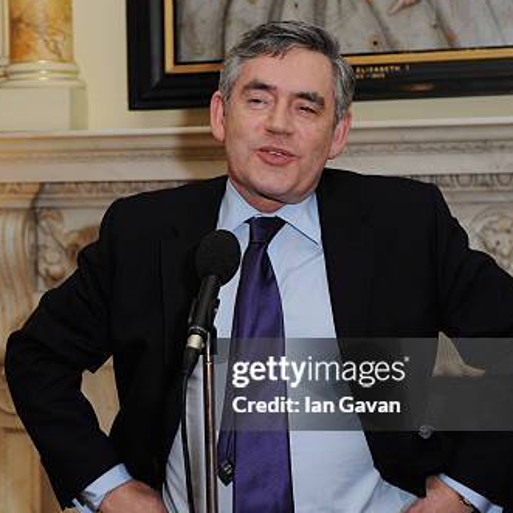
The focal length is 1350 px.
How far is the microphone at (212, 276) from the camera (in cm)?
160.4
